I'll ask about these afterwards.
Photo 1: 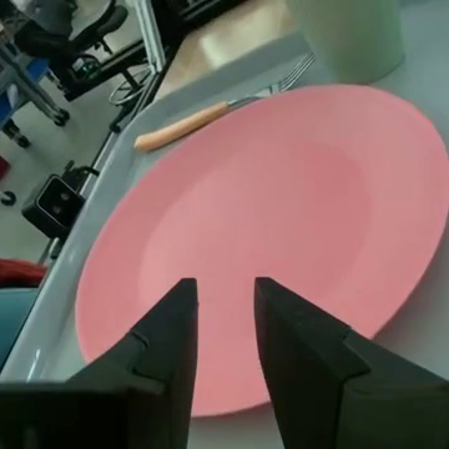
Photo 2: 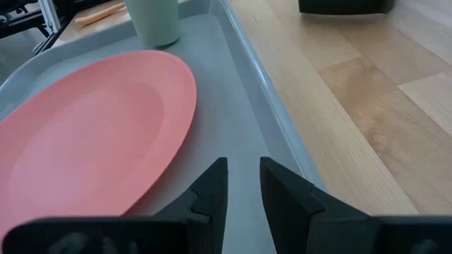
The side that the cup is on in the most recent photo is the left.
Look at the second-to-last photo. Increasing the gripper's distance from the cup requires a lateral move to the left.
